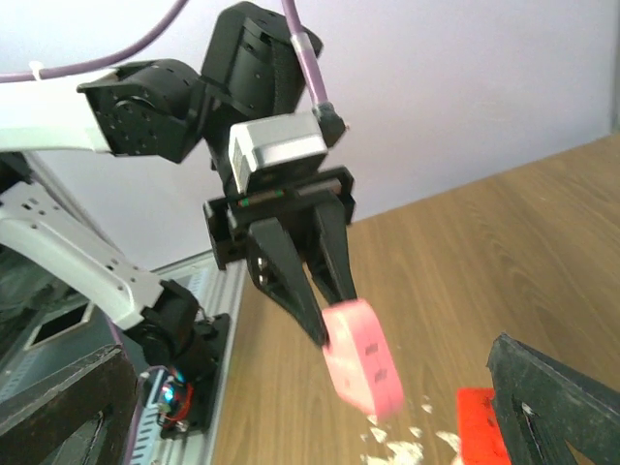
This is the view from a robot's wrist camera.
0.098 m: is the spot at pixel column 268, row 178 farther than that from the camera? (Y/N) Y.
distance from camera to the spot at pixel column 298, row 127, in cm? It's roughly 18.8 cm from the lens.
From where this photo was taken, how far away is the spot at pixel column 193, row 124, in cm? Roughly 28.2 cm.
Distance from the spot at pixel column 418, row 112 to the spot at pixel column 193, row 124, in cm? approx 47.6 cm
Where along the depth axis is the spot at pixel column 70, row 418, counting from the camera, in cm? I'd estimate 7.0 cm.
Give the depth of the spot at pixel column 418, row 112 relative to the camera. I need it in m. 0.651 m or so.
